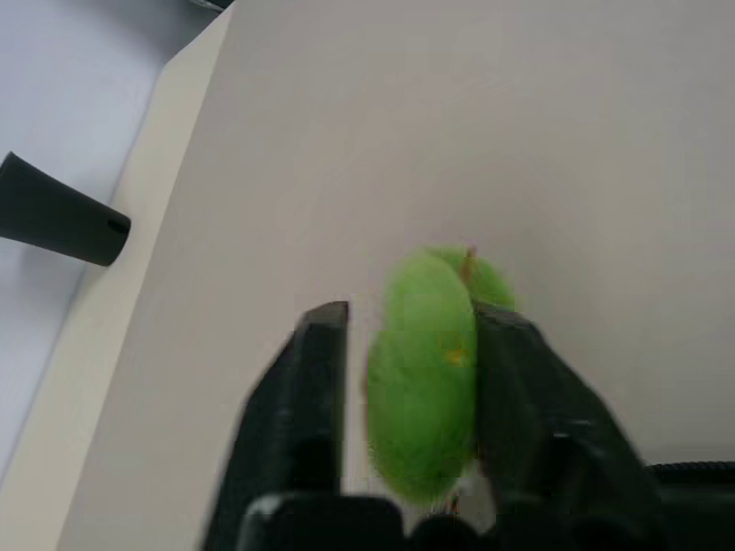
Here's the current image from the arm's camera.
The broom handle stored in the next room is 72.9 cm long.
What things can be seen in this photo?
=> Gripper fingers, a fuzzy green object, a pale flat surface, a dark tapered post, a black cable
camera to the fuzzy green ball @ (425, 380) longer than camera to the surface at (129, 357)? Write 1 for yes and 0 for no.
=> 0
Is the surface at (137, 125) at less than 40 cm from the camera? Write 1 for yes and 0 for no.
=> 0
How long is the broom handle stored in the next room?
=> 72.9 cm
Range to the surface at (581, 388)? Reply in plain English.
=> The camera sees the surface at (581, 388) at a depth of 7.2 cm.
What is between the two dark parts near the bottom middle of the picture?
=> A fuzzy bright green object
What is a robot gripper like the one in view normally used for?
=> It is used to grasp, hold and move objects.
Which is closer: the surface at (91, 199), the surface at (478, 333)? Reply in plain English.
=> Between the surface at (91, 199) and the surface at (478, 333), the one closer to the camera is the surface at (478, 333).
